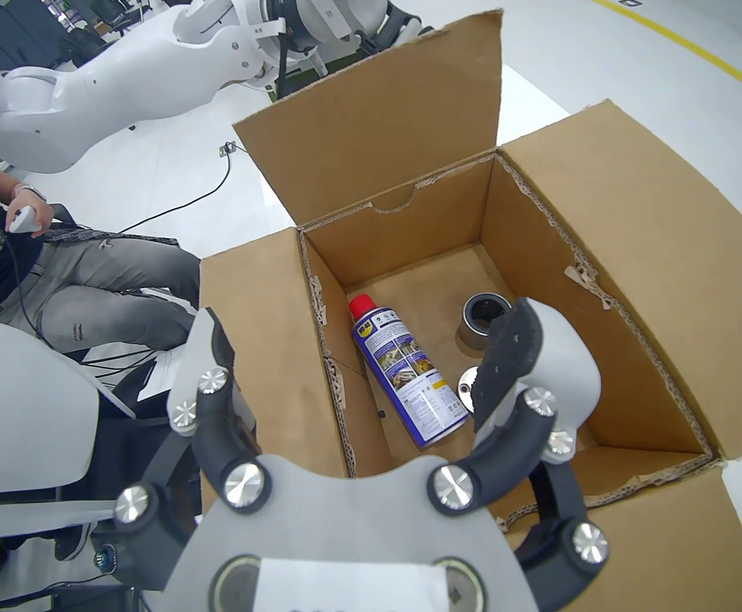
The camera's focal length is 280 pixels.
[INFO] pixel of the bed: Not found
